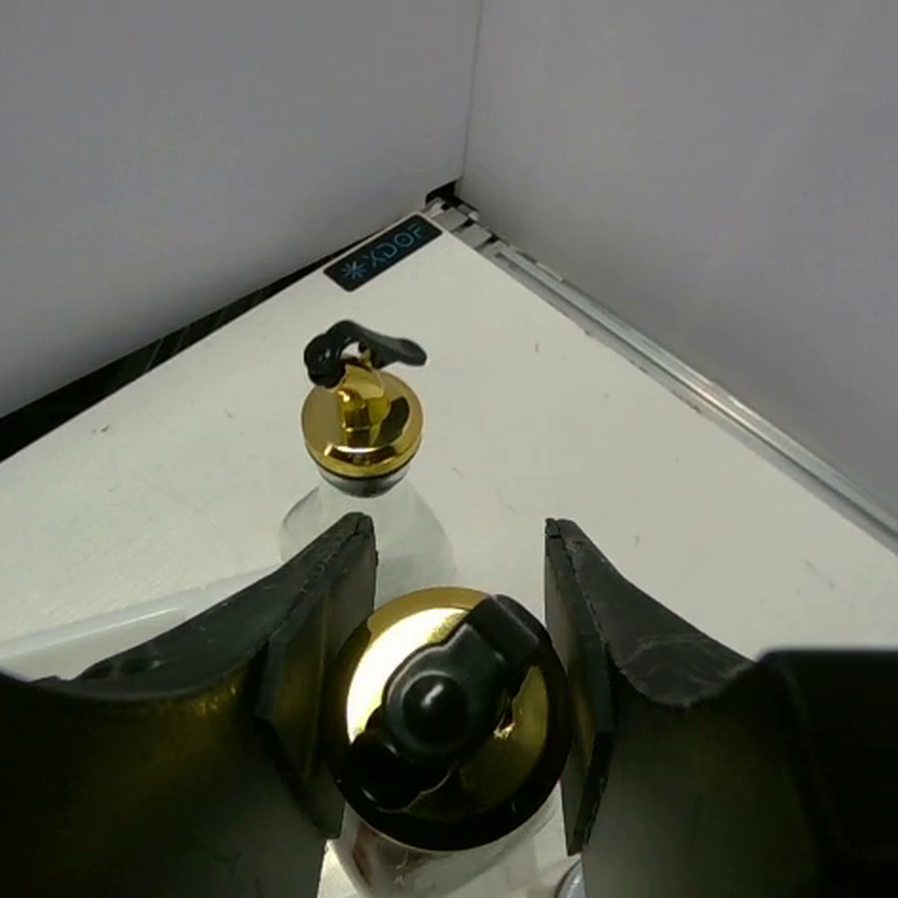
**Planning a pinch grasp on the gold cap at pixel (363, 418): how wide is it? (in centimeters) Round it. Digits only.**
3

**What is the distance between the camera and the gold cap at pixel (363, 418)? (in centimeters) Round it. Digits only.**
21

